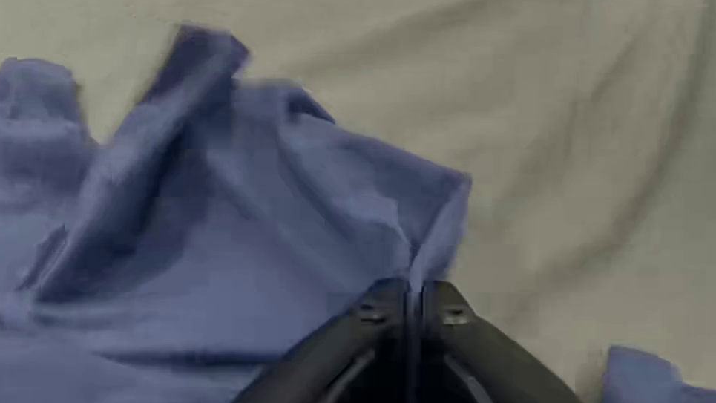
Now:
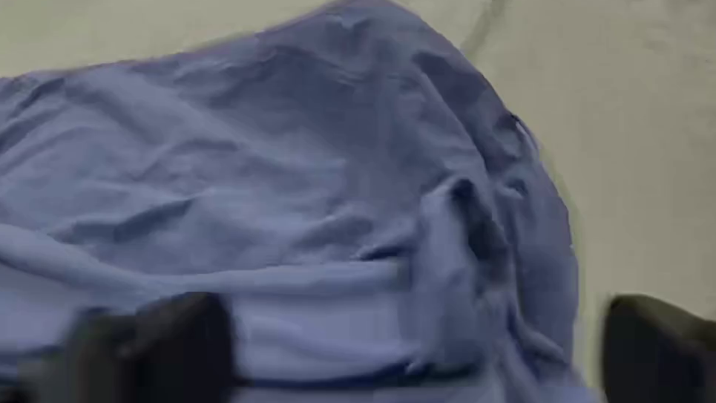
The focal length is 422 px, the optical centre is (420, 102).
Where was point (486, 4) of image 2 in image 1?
[691, 27]
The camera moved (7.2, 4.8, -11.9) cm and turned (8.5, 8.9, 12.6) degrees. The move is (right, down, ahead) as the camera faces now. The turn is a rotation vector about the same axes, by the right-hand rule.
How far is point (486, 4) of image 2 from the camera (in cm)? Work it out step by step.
In image 1: (691, 27)
Lens distortion: too large to triangulate
Estimated depth ≈ 40.9 cm
